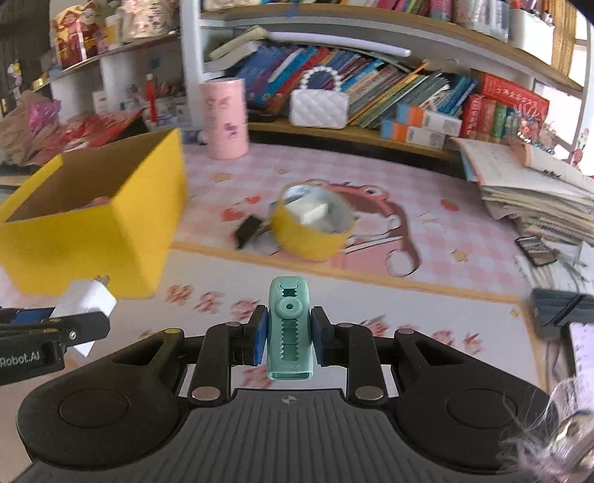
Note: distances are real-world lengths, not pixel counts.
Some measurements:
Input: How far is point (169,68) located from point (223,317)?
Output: 993 mm
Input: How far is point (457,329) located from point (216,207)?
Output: 357 mm
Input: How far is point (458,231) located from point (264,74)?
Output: 553 mm
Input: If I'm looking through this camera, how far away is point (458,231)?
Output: 365 mm
